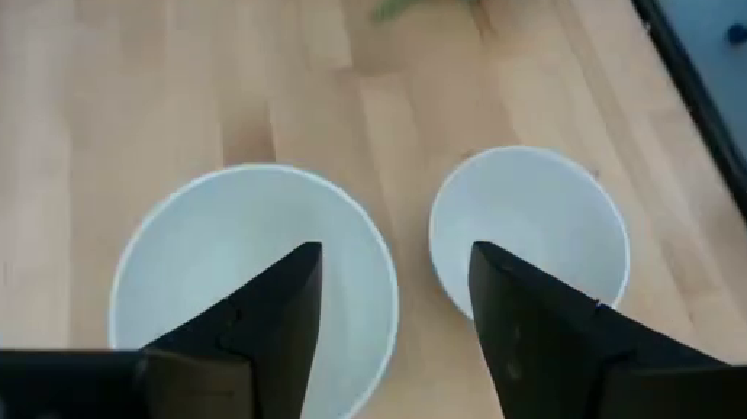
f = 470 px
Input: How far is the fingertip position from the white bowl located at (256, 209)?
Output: 8.4 inches.
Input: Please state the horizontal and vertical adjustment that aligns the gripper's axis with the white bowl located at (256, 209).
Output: Left: 3.0 inches / down: 2.7 inches.
